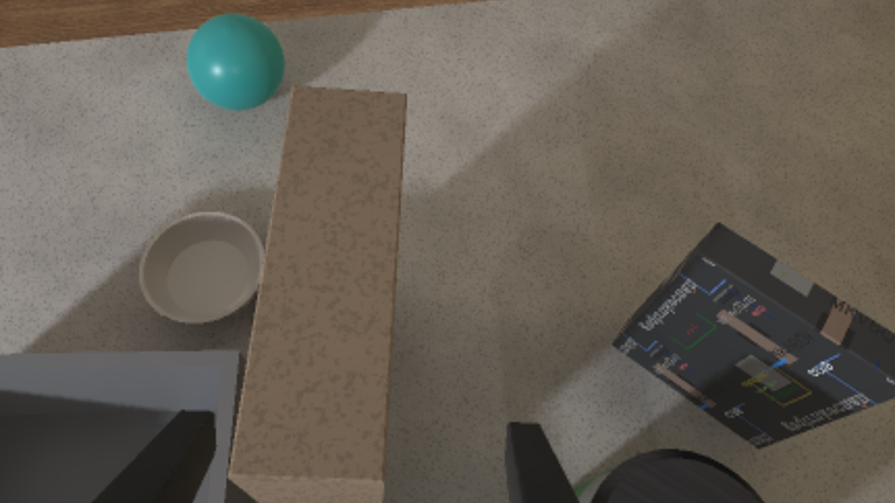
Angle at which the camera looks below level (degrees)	64 degrees
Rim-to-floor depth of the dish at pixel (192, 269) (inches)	0.6 inches
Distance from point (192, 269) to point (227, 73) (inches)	4.5 inches
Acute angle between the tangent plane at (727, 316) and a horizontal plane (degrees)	90 degrees
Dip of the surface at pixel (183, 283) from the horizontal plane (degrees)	0 degrees
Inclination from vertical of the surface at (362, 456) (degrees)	90 degrees
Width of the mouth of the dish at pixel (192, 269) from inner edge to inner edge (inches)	2.4 inches
